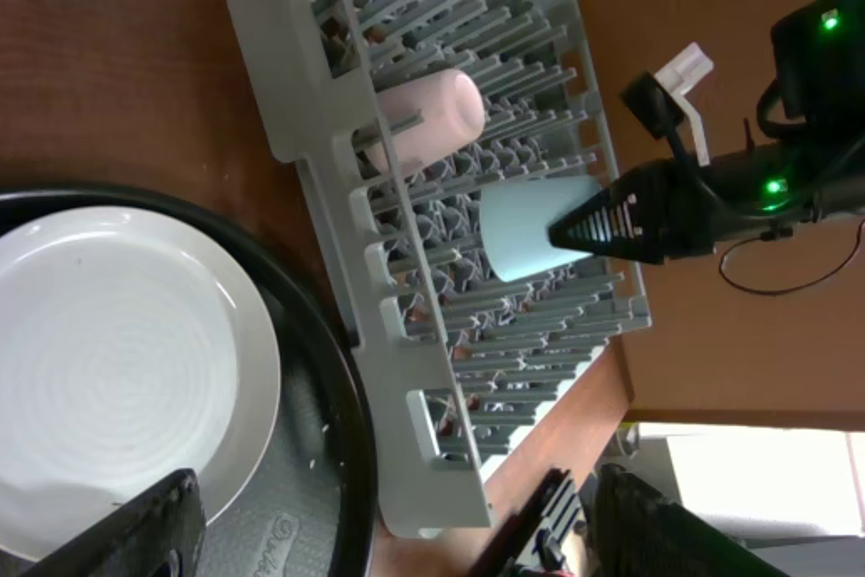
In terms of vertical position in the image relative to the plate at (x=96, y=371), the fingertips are further down.
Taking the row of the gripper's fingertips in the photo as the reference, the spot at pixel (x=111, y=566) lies below it.
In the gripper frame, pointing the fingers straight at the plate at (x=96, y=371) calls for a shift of 16.5 cm left and 9.0 cm down.
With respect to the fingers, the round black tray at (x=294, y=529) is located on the left.
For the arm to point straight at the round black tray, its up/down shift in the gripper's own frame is 23.5 cm down.
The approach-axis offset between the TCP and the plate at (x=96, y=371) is 17.6 cm.
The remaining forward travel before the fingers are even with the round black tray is 19.9 cm.
